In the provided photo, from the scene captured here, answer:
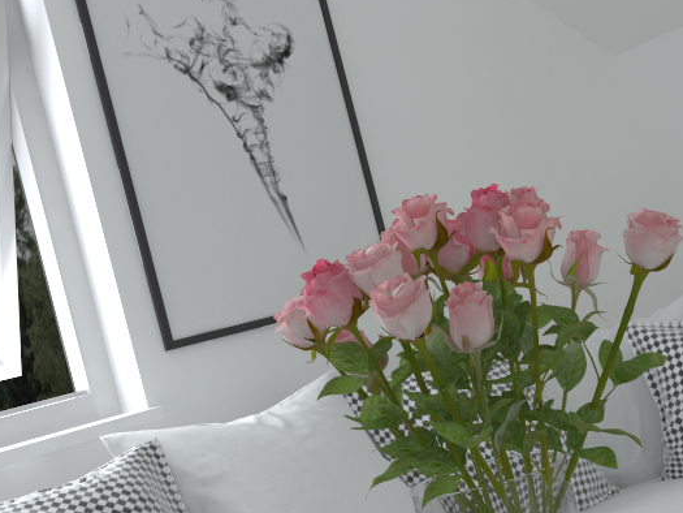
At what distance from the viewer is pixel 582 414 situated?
111 cm

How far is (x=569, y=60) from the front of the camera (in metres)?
3.71

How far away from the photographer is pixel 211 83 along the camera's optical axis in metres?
2.89

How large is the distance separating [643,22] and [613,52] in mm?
201

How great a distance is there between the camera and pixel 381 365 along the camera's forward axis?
1183 millimetres

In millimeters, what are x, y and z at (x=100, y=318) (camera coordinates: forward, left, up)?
(2741, 568, -147)

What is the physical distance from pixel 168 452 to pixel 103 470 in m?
0.14

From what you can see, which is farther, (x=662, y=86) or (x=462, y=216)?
(x=662, y=86)

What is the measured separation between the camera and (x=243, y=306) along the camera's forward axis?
9.24ft

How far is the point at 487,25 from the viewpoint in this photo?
11.5 ft

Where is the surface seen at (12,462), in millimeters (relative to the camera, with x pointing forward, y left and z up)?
(2357, 670, -421)

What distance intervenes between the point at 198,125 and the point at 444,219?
177cm

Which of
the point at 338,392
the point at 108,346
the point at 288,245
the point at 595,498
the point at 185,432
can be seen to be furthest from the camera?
the point at 288,245

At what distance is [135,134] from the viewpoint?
274 cm

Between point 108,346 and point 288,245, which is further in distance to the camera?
point 288,245

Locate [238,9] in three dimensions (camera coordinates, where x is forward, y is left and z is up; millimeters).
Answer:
(2979, 261, 627)

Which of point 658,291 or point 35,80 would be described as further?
point 658,291

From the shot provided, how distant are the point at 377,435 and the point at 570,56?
1738 mm

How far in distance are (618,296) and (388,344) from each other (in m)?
2.60

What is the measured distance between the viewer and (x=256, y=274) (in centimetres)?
286

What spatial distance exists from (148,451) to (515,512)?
4.19ft

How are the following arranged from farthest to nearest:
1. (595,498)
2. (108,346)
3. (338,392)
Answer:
(108,346) > (595,498) > (338,392)

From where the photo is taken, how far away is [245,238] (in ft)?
9.37
